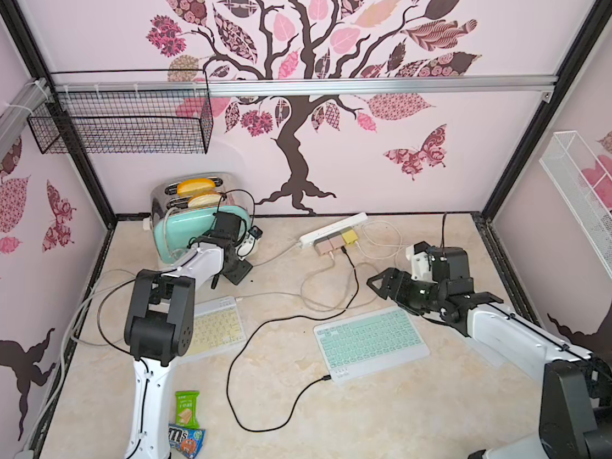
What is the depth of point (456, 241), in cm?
118.3
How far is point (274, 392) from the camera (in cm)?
88.9
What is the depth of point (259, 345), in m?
0.959
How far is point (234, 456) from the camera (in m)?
0.807
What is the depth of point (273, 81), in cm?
95.0
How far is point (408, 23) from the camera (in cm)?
85.4
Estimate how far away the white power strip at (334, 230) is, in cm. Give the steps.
Edge pixels: (300, 245), (367, 214)
Physical size ≈ 22.6 cm
Size in pixels = √((367 - 300)² + (245 - 214)²) = 74 px
Focal length ≈ 400 px
Distance = focal length · physical size / size in pixels = 400 · 22.6 / 74 = 122.2 cm
